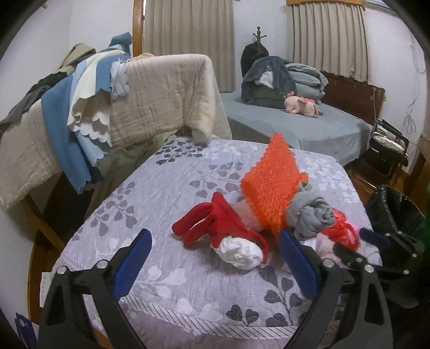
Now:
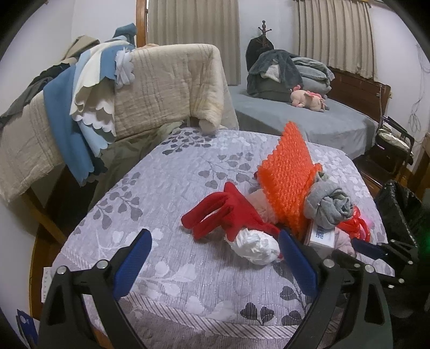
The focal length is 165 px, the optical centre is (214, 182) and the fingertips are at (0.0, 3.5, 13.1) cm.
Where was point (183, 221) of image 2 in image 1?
[174, 229]
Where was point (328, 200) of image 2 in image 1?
[308, 209]
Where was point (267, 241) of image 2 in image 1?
[248, 247]
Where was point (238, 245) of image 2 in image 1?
[222, 251]
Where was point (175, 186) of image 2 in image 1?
[168, 196]
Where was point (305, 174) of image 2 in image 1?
[289, 184]
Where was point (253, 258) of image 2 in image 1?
[237, 264]
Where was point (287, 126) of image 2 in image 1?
[273, 138]
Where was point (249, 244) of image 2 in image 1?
[232, 251]
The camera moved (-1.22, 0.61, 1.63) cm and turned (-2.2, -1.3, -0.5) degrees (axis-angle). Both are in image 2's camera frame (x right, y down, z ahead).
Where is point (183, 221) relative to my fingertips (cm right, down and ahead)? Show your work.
Same point in image 1: (174, 229)
Lens distortion: small
With the camera's turn undone = (174, 229) rotated by (2.2, 1.3, 0.5) degrees = (178, 222)
Parallax in x = 178 - 183 = -5 px, too small to triangulate
Estimated depth: about 21.4 cm
Right of the camera: about -4.2 cm
Down from the camera: about 5.2 cm
Offset = (right, down, depth) - fingertips = (-4.2, 5.2, 21.4) - (0.0, 3.5, 13.1) = (-4.2, 1.7, 8.3) cm
Between the fingers? no
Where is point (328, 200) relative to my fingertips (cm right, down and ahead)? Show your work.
Same point in image 1: (308, 209)
Lens distortion: too large to triangulate
Estimated depth: about 14.1 cm
Right of the camera: about 11.9 cm
Down from the camera: about 1.8 cm
Offset = (right, down, depth) - fingertips = (11.9, 1.8, 14.1) - (0.0, 3.5, 13.1) = (11.9, -1.7, 1.0) cm
Between the fingers? no
